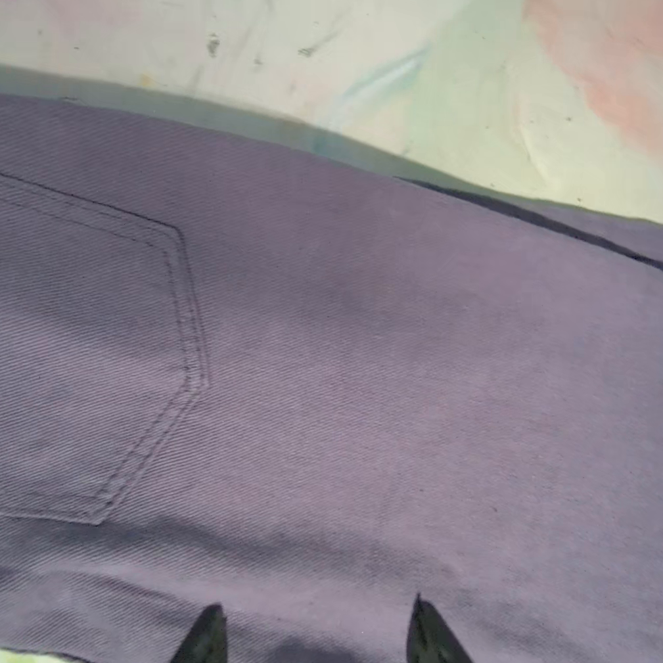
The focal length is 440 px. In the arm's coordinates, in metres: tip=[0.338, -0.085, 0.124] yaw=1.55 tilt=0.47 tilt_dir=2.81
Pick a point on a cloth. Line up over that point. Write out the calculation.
Cloth: at (115, 370)
Where the gripper would land: (284, 463)
Error right in the image ~ -0.072 m
Error up in the image ~ 0.041 m
Image right, in the arm's axes = (cos(yaw), sin(yaw)) = (cos(1.55), sin(1.55)) = (0.021, 1.000)
Image up, in the arm's axes = (-sin(yaw), cos(yaw)) = (-1.000, 0.021)
Move = error right * image right + error up * image up = -0.072 * (0.021, 1.000) + 0.041 * (-1.000, 0.021) = (-0.043, -0.071) m
New position = tip + move = (0.338, -0.085) + (-0.043, -0.071) = (0.295, -0.156) m
Length of the move = sqrt((-0.043)**2 + (-0.071)**2) = 0.083 m
Already lined up (within 0.02 m)? 0.083 >= 0.02, so no
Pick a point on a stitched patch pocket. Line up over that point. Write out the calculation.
Stitched patch pocket: at (14, 373)
Where the gripper would land: (284, 463)
Error right in the image ~ -0.111 m
Error up in the image ~ 0.041 m
Image right, in the arm's axes = (cos(yaw), sin(yaw)) = (cos(1.55), sin(1.55)) = (0.021, 1.000)
Image up, in the arm's axes = (-sin(yaw), cos(yaw)) = (-1.000, 0.021)
Move = error right * image right + error up * image up = -0.111 * (0.021, 1.000) + 0.041 * (-1.000, 0.021) = (-0.043, -0.110) m
New position = tip + move = (0.338, -0.085) + (-0.043, -0.110) = (0.295, -0.195) m
Length of the move = sqrt((-0.043)**2 + (-0.110)**2) = 0.118 m
Already lined up (within 0.02 m)? 0.118 >= 0.02, so no
